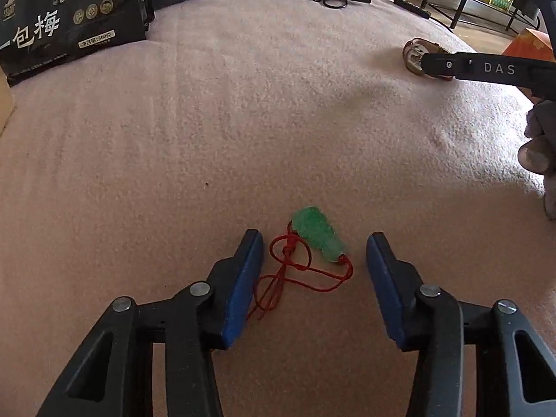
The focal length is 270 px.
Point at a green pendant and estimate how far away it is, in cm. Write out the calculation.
Pixel: (318, 234)
Endpoints: (297, 209), (340, 255)
Apparent size = √((340 − 297)² + (255 − 209)²) = 63 px
Physical size ≈ 3.0 cm
Depth = focal length × physical size / apparent size = 270 × 3.0 / 63 = 12.9 cm
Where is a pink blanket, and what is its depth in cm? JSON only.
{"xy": [267, 111], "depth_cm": 17.4}
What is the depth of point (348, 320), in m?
0.104
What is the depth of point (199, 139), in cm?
15.3
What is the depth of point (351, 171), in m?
0.153
